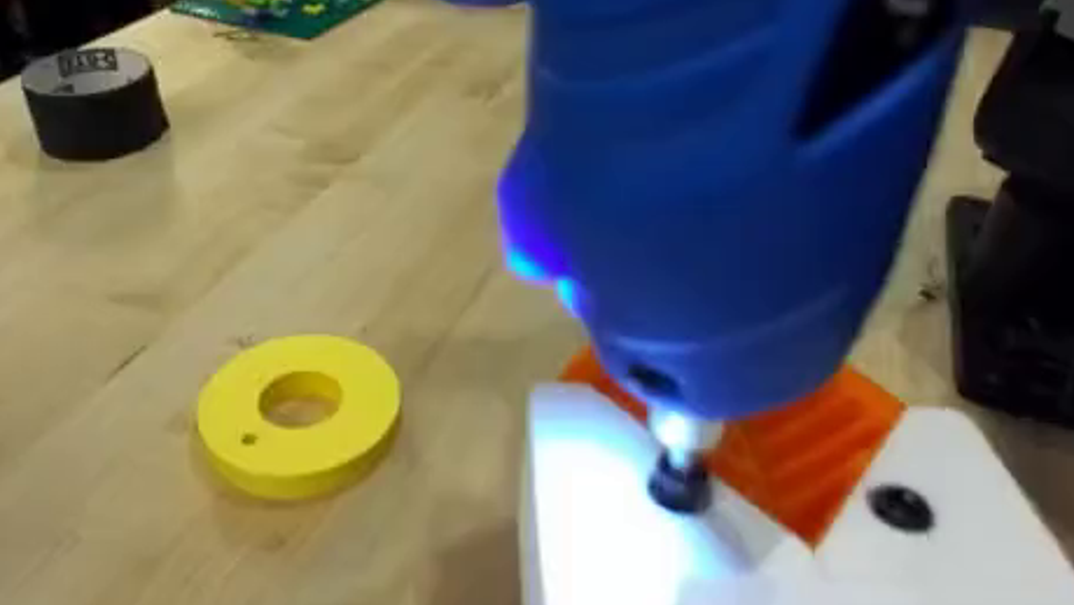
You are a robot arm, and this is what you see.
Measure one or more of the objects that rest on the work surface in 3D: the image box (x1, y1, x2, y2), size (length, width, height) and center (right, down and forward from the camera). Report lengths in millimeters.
- yellow ring: [198, 336, 399, 500]; [85, 84, 16]; [-106, 53, 379] mm

